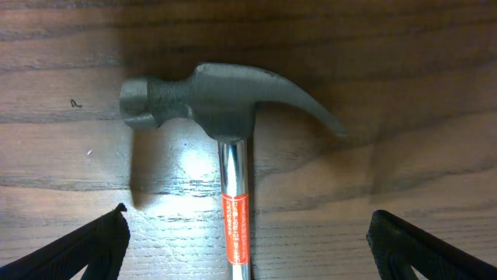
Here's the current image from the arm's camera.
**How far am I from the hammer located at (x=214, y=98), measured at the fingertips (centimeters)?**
5.3

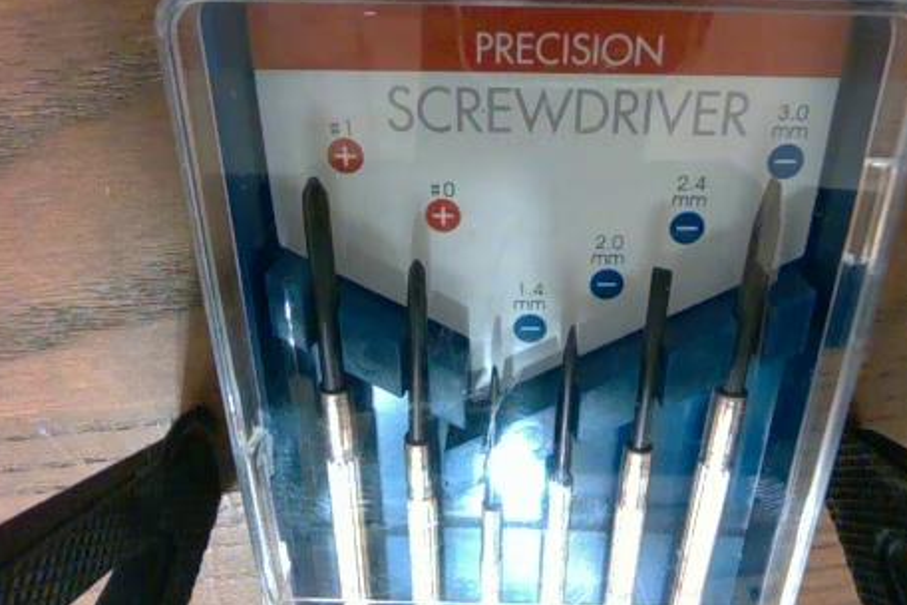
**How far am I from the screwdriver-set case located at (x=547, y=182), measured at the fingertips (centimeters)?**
4.7

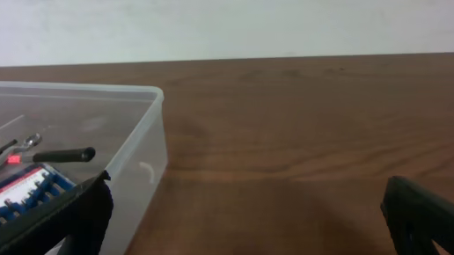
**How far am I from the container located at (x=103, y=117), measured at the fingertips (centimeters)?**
28.8

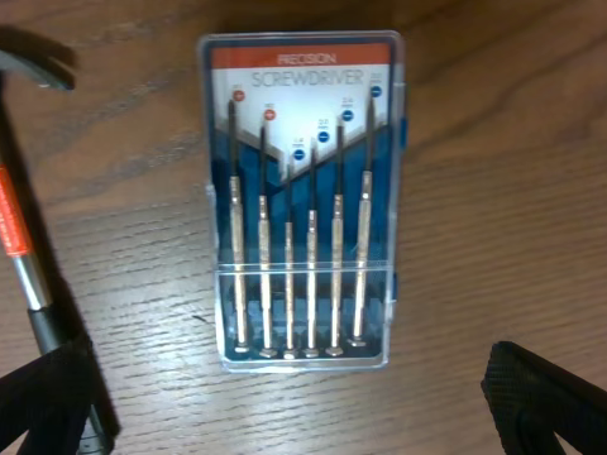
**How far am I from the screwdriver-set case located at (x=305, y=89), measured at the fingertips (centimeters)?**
10.2

